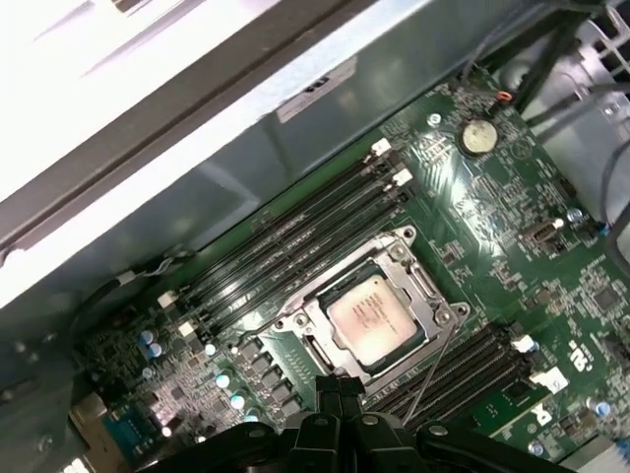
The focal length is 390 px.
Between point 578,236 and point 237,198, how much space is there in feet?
0.659

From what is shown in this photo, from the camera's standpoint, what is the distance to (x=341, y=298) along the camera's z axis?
0.224m

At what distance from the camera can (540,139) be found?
0.247m

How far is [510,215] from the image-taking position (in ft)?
0.761

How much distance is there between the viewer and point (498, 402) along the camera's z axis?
216 millimetres

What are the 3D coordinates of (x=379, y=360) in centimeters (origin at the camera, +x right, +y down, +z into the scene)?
(3.8, 6.9, 22.8)

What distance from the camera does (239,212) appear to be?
0.222 metres

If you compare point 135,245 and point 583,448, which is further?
point 583,448

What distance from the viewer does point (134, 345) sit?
0.772 feet

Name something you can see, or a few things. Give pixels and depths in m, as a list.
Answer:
- silver cpu cover (425, 297): 0.226 m
- thin lever (435, 367): 0.229 m

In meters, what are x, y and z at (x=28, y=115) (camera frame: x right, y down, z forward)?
(-0.193, -0.085, 0.258)

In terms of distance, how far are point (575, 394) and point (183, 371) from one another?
0.236m

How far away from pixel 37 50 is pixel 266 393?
26.9 centimetres

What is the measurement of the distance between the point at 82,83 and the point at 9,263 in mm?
223

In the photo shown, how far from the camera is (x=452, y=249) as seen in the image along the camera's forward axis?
23.2cm

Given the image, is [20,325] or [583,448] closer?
[20,325]

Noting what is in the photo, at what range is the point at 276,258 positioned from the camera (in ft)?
0.761

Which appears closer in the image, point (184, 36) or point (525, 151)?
point (525, 151)
